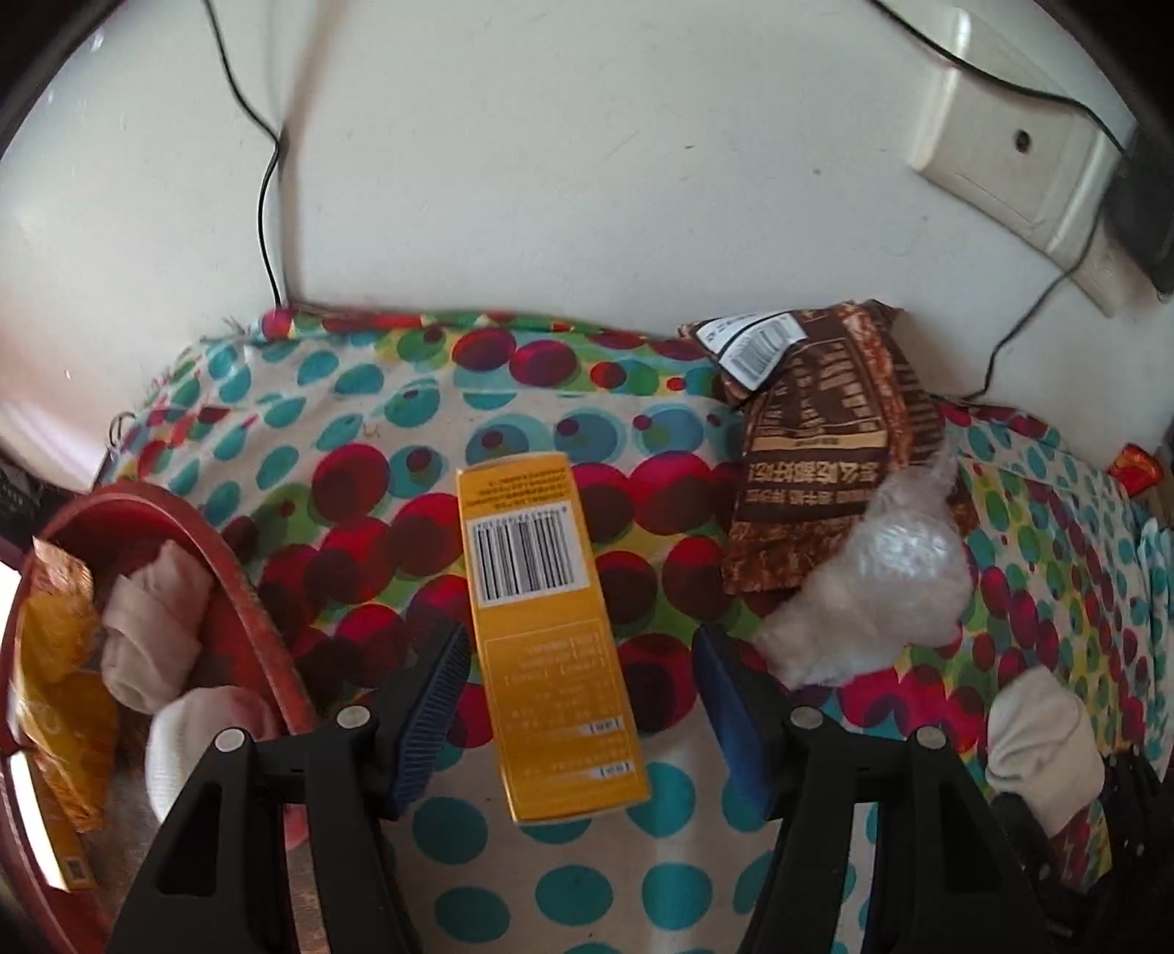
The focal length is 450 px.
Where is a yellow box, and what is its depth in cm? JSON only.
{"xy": [560, 713], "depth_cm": 8.7}
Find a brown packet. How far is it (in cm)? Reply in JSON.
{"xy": [837, 412], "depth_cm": 12.9}
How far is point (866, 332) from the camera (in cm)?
12.1
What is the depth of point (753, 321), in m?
0.148
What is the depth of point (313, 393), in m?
0.185
